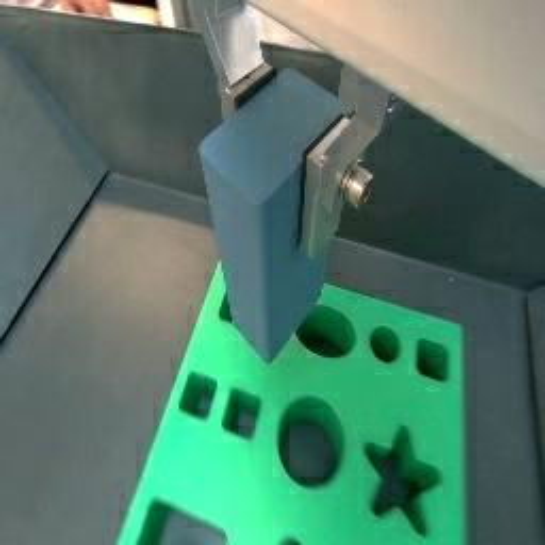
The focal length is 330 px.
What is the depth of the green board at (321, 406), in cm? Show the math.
Actual span ~ 23.7 cm
Edges: (169, 406), (463, 406)
Span in pixels = 463 - 169 = 294 px
Depth = focal length * actual span / span in pixels = 330 * 23.7 / 294 = 26.6 cm
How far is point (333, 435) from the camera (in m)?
0.290
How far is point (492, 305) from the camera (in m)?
0.354
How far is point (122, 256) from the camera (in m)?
0.405
